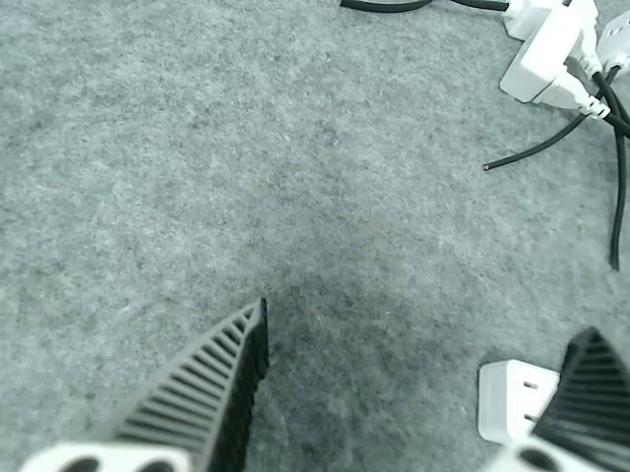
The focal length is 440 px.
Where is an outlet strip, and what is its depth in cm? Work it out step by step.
Pixel: (512, 398)
Endpoints: (499, 442), (522, 361)
Span in pixels = sqrt((522 - 499)^2 + (442 - 361)^2) = 84 px
Physical span ≈ 3.2 cm
Depth = focal length * physical span / span in pixels = 440 * 3.2 / 84 = 16.8 cm
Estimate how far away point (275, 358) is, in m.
0.164
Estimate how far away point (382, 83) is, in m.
0.241
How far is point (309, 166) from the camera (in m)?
0.204
